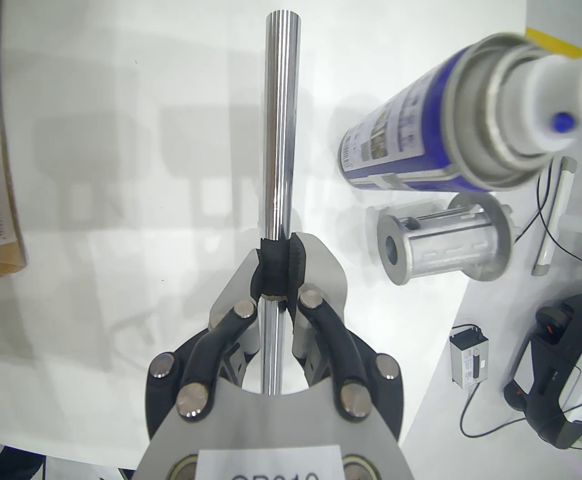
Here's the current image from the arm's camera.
is the camera less than 40 cm away from pixel 402,335
Yes or no?

Yes

is the camera less than 130 cm away from the small grey adapter at 468,361
Yes or no?

Yes

is the camera less than 5 cm away from pixel 277,256
Yes or no?

No

is the camera less than 40 cm away from pixel 524,331
Yes or no?

No

is the camera less than 20 cm away from pixel 273,301
Yes or no?

Yes

is the camera less than 74 cm away from pixel 499,389
Yes or no?

No

Pixel 437,425 or pixel 124,459, farther from camera?

Pixel 437,425

The small grey adapter at 468,361 and pixel 124,459: distance?

112.6 cm

